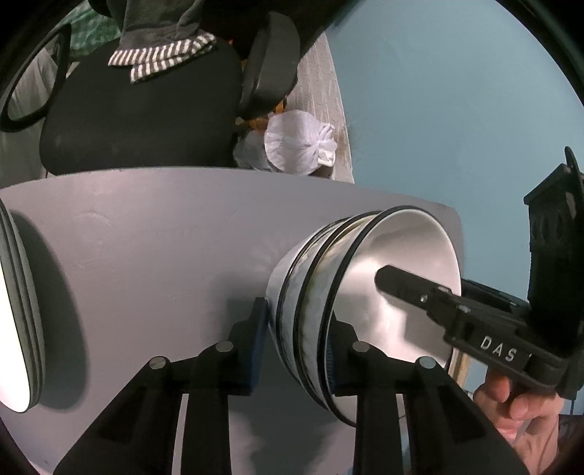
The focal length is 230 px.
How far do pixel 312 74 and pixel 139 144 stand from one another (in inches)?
26.32

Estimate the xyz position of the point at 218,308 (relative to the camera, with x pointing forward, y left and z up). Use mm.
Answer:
(141, 49, -42)

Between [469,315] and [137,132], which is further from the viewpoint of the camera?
[137,132]

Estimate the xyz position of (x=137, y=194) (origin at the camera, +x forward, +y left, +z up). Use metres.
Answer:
(0.118, 0.100, 0.033)

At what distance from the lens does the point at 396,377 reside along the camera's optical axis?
0.209 ft

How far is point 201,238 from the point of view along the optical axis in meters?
0.14

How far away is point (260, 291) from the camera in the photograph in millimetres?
153

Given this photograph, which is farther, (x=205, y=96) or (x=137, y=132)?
(x=205, y=96)

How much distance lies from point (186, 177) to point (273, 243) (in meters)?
0.08

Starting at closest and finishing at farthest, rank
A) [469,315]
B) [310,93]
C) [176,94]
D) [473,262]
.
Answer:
[469,315]
[473,262]
[176,94]
[310,93]

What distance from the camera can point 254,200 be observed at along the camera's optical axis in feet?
0.50

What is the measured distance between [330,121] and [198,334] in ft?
2.17

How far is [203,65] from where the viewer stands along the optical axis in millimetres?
327

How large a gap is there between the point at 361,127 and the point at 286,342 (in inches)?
21.85

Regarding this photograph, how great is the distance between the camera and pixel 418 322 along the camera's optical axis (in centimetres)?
12.7

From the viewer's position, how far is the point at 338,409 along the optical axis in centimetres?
6.8

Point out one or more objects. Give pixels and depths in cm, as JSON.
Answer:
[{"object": "white tied plastic bag", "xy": [299, 145], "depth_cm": 53.8}, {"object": "grey table", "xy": [164, 234], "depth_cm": 12.7}, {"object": "black office chair", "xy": [145, 109], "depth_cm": 29.0}, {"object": "blue wall", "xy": [456, 109], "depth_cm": 25.5}]

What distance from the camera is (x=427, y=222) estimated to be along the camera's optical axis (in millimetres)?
98
